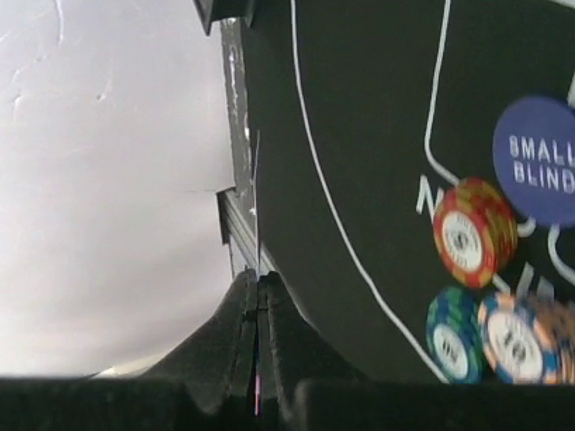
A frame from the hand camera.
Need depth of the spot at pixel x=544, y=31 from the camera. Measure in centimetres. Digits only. 18.7
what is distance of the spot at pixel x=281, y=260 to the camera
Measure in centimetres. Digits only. 56.2
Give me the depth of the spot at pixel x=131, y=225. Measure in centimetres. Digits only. 69.9
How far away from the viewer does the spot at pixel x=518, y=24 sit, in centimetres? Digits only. 19.6
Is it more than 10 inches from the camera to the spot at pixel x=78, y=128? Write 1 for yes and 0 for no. 1
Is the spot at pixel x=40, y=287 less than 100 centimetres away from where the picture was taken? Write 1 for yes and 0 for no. 1
